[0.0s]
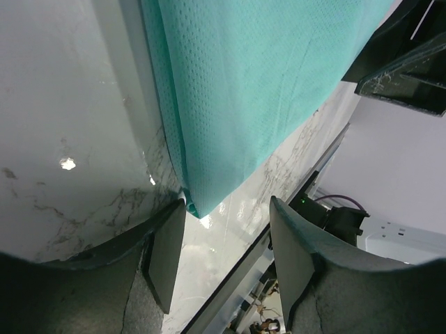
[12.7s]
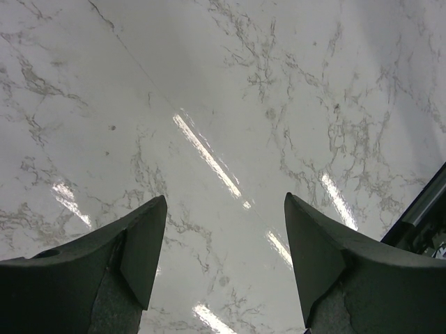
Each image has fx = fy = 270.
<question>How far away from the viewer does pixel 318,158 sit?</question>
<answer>33.8 centimeters</answer>
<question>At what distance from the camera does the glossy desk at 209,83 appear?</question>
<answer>26.3 centimeters</answer>
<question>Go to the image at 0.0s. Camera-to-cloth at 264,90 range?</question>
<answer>12.5 centimeters</answer>
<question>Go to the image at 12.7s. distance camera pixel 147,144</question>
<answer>24.9 centimeters</answer>
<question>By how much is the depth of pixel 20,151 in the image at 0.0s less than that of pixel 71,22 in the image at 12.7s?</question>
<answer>14.2 centimeters</answer>
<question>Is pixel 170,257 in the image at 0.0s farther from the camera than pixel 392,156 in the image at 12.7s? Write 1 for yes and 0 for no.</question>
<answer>0</answer>
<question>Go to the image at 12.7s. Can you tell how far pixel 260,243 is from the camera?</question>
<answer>32.3 centimeters</answer>
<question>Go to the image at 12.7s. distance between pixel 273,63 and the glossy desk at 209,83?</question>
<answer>7.6 centimeters</answer>
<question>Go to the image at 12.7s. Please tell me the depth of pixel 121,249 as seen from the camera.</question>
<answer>8.8 centimeters</answer>
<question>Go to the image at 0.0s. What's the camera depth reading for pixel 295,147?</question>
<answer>32.5 centimeters</answer>
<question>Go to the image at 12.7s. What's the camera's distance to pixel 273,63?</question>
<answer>28.8 centimeters</answer>
